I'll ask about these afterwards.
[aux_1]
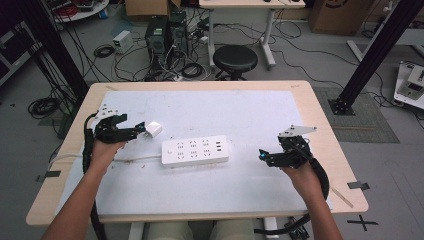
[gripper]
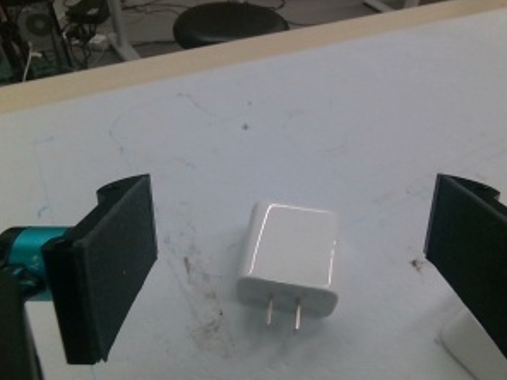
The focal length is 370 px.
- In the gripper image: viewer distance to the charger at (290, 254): 0.18 metres.
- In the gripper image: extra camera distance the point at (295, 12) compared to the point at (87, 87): 1.82 metres.
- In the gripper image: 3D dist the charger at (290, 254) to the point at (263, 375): 0.05 metres.
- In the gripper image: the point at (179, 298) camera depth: 0.19 metres.
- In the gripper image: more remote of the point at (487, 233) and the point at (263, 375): The point at (263, 375).
